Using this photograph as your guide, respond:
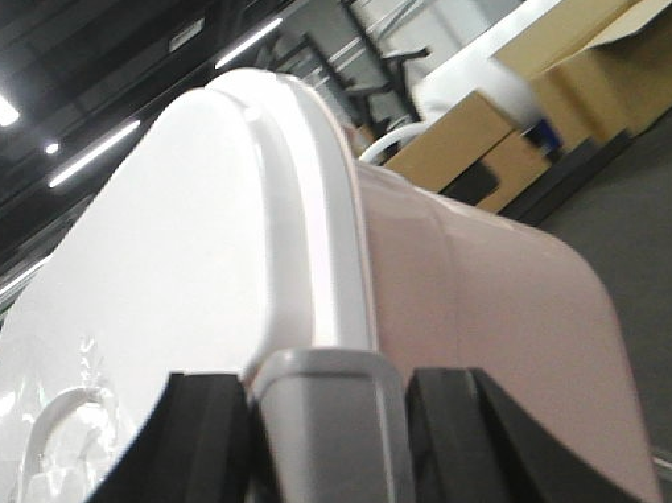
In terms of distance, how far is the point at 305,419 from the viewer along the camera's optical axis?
9.8 centimetres

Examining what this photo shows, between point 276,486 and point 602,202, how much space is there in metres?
1.169

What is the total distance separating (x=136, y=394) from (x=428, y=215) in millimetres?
91

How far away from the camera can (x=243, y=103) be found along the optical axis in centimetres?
15.7

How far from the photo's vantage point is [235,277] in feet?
0.431

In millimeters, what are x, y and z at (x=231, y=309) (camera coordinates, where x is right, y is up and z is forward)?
(-21, -11, 128)

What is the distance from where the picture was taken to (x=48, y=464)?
0.682ft

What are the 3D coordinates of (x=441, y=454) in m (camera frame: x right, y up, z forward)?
(0.014, -0.026, 0.086)

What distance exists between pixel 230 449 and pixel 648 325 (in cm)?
78.8

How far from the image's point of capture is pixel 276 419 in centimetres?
10.0

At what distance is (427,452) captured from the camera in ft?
0.293

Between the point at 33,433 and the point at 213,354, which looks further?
the point at 33,433

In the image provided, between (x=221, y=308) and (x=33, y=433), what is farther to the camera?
(x=33, y=433)

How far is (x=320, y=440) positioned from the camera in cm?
9.7

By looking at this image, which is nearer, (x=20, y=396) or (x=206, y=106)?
(x=206, y=106)

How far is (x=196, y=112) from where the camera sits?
0.177m

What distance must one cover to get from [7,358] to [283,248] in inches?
8.15

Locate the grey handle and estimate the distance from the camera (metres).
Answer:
(326, 474), 0.097 metres
